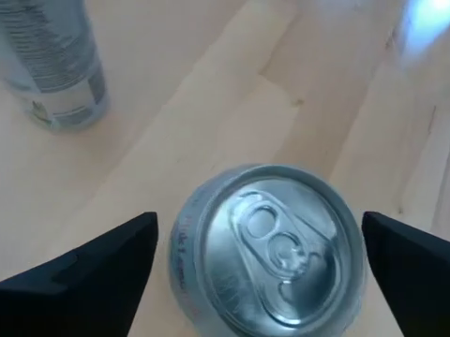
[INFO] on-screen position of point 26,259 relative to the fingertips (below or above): Below.
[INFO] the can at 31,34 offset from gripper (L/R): Left 9.3 cm.
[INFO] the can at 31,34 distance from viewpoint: 12.7 cm.
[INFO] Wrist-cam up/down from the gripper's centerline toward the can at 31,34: Up.
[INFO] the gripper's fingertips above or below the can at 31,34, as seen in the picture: Below.
